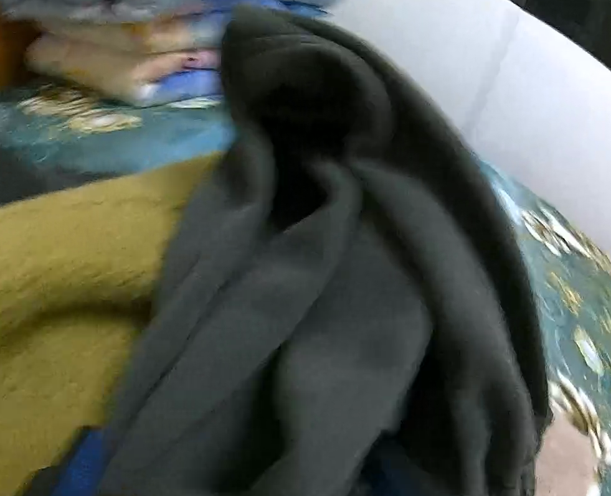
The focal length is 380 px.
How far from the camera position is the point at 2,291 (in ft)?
0.351

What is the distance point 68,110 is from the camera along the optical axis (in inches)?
21.99

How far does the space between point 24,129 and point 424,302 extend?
0.641m

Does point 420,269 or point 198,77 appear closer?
point 420,269

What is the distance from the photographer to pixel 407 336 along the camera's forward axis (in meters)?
0.115

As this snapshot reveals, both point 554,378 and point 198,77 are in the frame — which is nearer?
point 554,378

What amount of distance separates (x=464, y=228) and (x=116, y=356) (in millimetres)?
149

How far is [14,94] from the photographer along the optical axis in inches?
22.82

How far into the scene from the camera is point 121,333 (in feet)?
0.466

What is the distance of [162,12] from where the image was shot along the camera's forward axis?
0.481 meters

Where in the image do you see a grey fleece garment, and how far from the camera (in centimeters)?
[293,350], 11.0 centimeters

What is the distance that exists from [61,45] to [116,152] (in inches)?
16.26

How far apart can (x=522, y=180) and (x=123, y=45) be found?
1.333 metres

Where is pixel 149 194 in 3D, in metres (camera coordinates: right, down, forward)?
(-0.069, -0.026, 0.162)

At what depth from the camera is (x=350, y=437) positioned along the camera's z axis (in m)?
0.097

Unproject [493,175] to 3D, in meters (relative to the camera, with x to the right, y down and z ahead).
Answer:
(0.513, -0.215, 0.938)

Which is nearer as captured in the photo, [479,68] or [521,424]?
[521,424]

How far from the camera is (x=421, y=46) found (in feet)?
4.043
